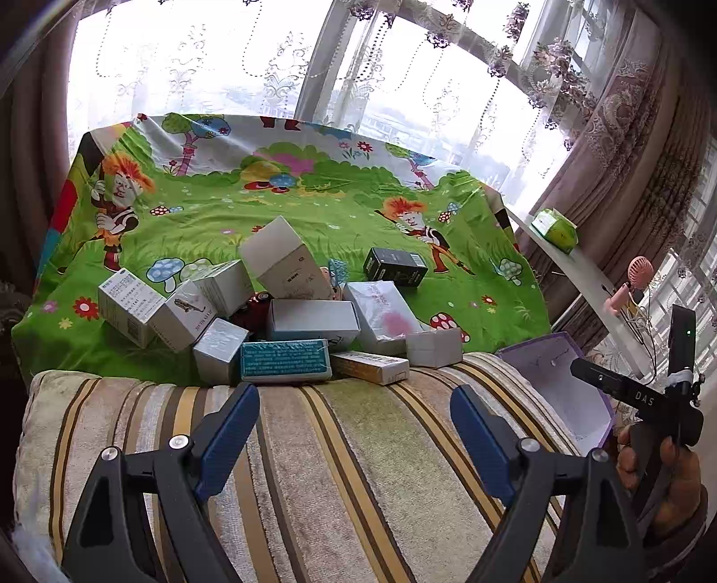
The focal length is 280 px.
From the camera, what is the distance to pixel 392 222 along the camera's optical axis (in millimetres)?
564

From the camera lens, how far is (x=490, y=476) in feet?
0.222

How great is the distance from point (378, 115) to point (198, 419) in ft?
2.597

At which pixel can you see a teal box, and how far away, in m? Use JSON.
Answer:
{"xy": [285, 361], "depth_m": 0.204}

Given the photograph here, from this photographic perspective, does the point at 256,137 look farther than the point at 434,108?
No

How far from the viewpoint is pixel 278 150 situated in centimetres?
54.5

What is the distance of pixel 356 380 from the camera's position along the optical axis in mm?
223

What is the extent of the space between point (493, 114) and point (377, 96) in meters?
0.363

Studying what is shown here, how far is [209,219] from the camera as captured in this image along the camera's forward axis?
384 millimetres

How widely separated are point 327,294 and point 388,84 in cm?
65.3

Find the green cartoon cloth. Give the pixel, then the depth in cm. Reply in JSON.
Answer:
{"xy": [314, 211], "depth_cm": 49.6}

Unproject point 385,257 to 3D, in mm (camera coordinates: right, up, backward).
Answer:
(44, 73, -372)

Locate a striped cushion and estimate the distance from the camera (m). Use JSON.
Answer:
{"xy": [314, 449], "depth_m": 0.138}

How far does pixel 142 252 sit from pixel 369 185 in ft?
1.669

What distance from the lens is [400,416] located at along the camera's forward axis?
171 millimetres

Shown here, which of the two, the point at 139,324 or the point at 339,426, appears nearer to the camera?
the point at 339,426

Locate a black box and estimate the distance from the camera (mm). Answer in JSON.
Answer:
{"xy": [395, 267], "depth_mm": 373}

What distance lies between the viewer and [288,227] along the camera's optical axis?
0.764 feet

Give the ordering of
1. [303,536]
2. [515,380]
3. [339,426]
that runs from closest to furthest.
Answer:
[303,536] → [339,426] → [515,380]

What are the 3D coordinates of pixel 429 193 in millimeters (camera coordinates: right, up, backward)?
(193, 297, -644)

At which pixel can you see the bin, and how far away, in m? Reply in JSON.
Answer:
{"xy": [560, 386], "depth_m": 0.487}

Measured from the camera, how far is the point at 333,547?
8.9 centimetres

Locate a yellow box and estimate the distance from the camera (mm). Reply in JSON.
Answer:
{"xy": [370, 367], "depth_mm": 215}
